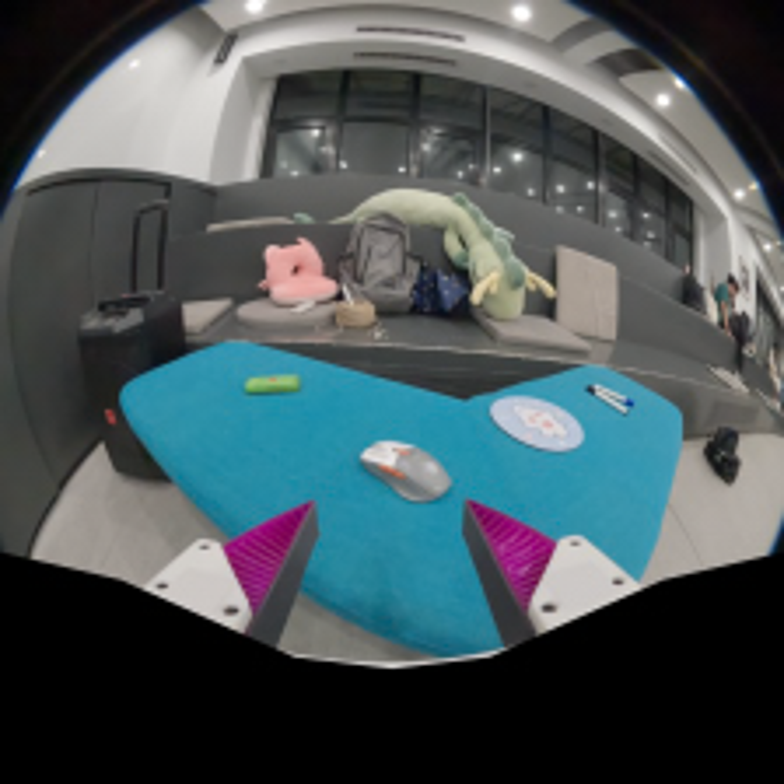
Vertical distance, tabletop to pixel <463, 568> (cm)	0.0
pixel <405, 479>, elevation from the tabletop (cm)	2.3
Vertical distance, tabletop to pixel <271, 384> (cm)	1.9
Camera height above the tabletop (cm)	28.1
